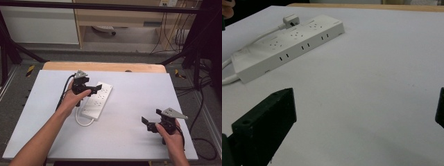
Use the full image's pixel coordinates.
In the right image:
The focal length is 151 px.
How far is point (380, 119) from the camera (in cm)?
16.2
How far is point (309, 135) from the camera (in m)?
0.16
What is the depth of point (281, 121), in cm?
7.7
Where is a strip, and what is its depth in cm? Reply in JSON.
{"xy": [288, 41], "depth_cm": 28.3}
